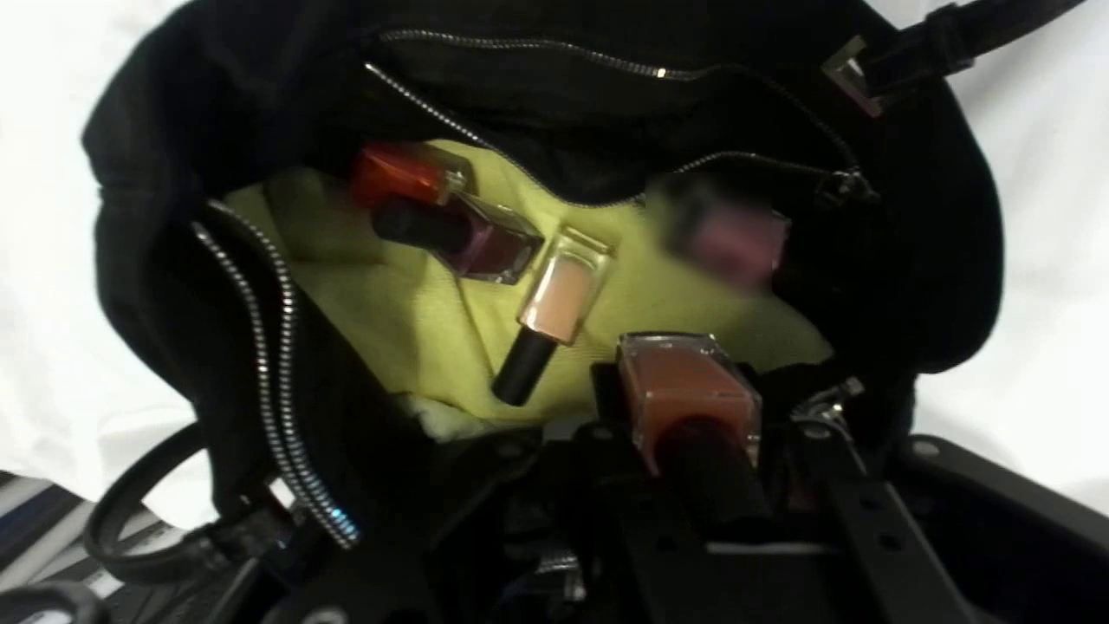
1. Is the maroon bottle located at (475, 235)'s width bigger than 48 millimeters? Yes or no?
No.
2. Give the depth of the maroon bottle located at (475, 235) relative to the camera. Reply in plain English.
The camera sees the maroon bottle located at (475, 235) at a depth of 242 millimeters.
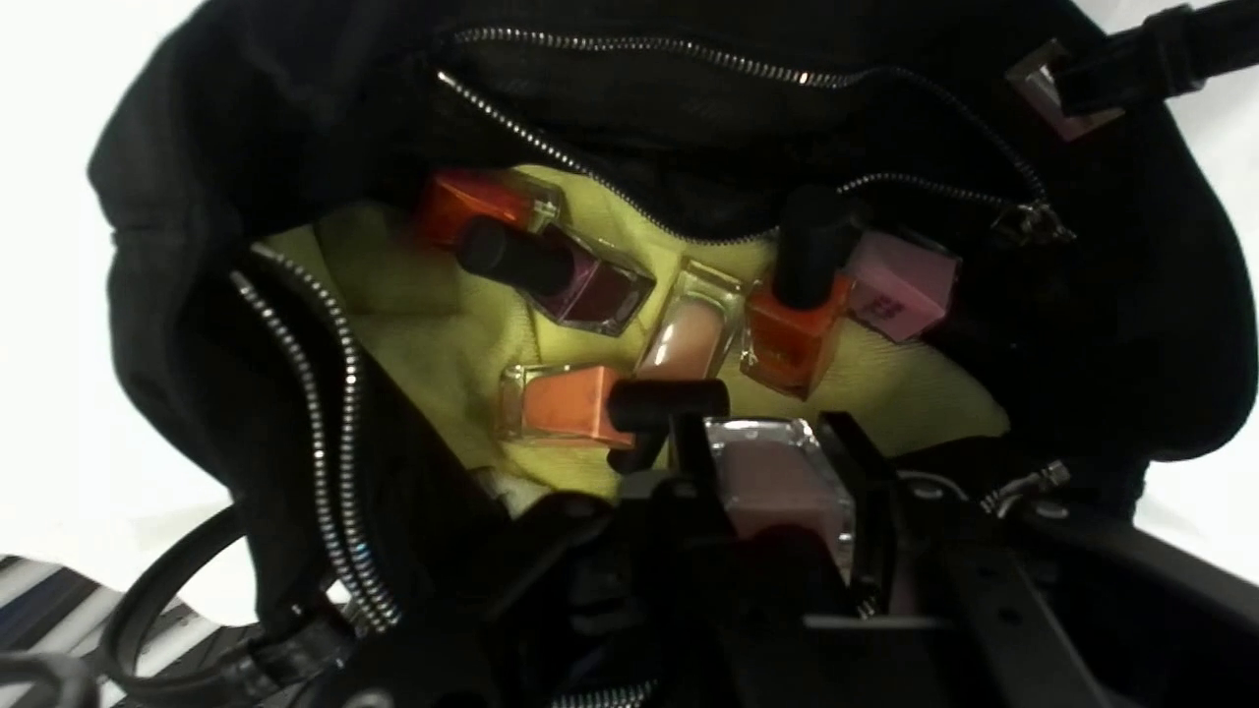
3. Give the depth of the pink bottle located at (902, 273) relative to the camera. Reply in plain English.
The camera sees the pink bottle located at (902, 273) at a depth of 231 millimeters.
